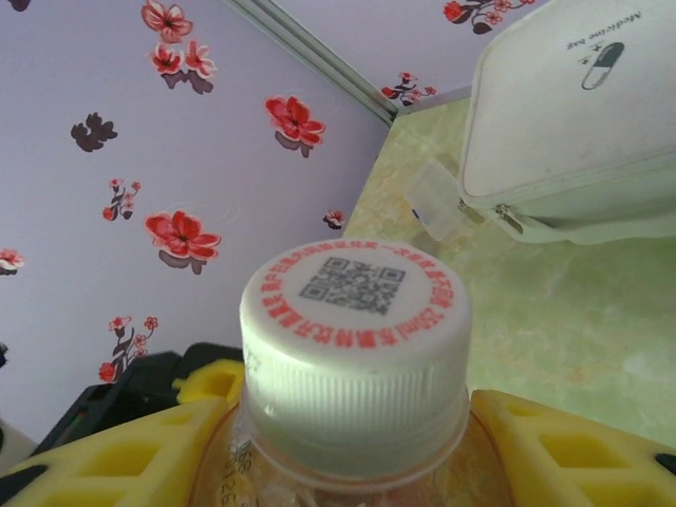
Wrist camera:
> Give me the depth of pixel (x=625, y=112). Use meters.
0.282 meters
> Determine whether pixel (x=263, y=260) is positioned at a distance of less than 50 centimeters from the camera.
no
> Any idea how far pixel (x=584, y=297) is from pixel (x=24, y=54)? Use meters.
0.707 meters
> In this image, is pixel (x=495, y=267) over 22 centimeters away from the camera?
yes
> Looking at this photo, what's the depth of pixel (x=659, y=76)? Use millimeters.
274 millimeters
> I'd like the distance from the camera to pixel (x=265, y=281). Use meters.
0.074 meters
